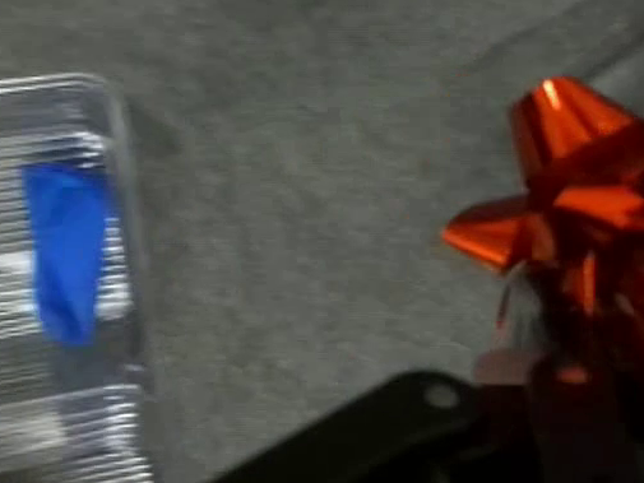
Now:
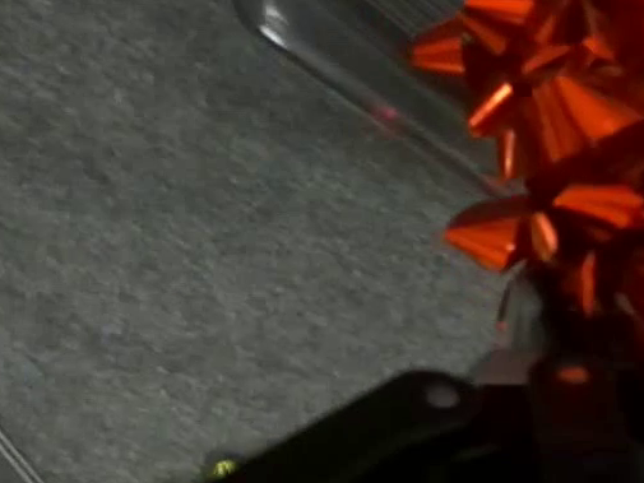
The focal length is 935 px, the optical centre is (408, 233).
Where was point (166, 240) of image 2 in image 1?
[353, 311]
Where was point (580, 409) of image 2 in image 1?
on the gripper
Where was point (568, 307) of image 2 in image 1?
on the gripper
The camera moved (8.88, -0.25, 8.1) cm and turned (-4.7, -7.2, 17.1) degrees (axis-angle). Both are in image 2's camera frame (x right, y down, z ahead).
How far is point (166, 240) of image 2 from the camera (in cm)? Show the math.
Match in image 1: (353, 311)
Lens distortion: small
With the camera's turn undone = (353, 311) rotated by (4.7, 7.2, -17.1) degrees = (483, 230)
Disparity in x = 483 − 166 = 317 px
Pixels from centre = 483 − 408 = 75 px
Depth = (focal length × move right − pixels from centre × move ahead) ÷ disparity = (935 × 8.88 − 75 × 8.1) ÷ 317 = (8302.8 − 607.5) ÷ 317 = 7695.3 ÷ 317 = 24.3 cm
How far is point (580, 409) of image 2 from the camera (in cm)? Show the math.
Match in image 1: it moves with the camera, so can't triangulate
Depth ≈ 11.8 cm
